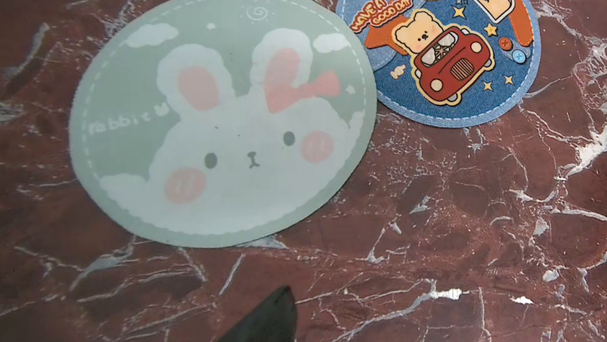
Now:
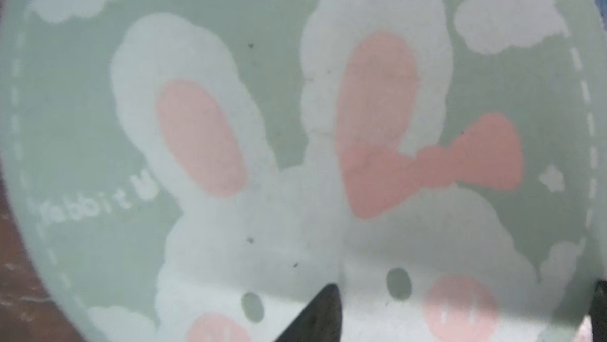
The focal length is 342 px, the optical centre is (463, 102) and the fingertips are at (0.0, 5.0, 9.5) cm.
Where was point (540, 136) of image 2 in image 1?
[344, 75]
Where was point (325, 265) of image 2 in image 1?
[253, 134]
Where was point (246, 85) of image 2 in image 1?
[226, 67]
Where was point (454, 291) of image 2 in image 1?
[314, 138]
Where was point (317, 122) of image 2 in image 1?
[256, 78]
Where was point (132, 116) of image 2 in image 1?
[164, 81]
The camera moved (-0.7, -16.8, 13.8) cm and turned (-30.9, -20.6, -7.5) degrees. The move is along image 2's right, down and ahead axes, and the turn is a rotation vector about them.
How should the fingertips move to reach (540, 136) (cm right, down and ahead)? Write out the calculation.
Match in image 1: (344, 75)
Lens distortion: small
Without the rotation = (344, 75) rotated by (30.9, 20.6, 7.5) degrees = (482, -145)
Shift in y = -145 - 136 = -281 px
Pixels from centre = -145 - 102 = -247 px
Depth = (focal length · move down - pixels from centre · move ahead) / shift = (342 · (-16.8) - (-247) · 13.8) / (-281) = (-5745.6 - (-3408.6)) / (-281) = -2337 / (-281) = 8.3 cm
Right of the camera = (x - centre x) · depth / focal length = (540 - 463) · 8.3 / 342 = 1.9 cm
Down from the camera = (y - centre y) · depth / focal length = (136 - 102) · 8.3 / 342 = 0.8 cm
Offset = (right, down, depth) - fingertips = (1.9, 0.8, 8.3) - (0.0, 5.0, 9.5) = (1.9, -4.2, -1.2) cm
Would the fingertips close on that exact spot? no
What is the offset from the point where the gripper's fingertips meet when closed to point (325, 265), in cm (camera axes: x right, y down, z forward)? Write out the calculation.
Match in image 1: (253, 134)
Lens distortion: small
Without the rotation = (253, 134) rotated by (30.9, 20.6, 7.5) degrees = (395, -74)
Shift in y = -74 - 265 = -339 px
Pixels from centre = -74 - 102 = -176 px
Depth = (focal length · move down - pixels from centre · move ahead) / shift = (342 · (-16.8) - (-176) · 13.8) / (-339) = (-5745.6 - (-2428.8)) / (-339) = -3316.8 / (-339) = 9.8 cm
Right of the camera ≈ -4.0 cm
Down from the camera ≈ 4.4 cm
Offset = (right, down, depth) - fingertips = (-4.0, 4.4, 9.8) - (0.0, 5.0, 9.5) = (-4.0, -0.6, 0.3) cm
Would the fingertips close on that exact spot? maybe
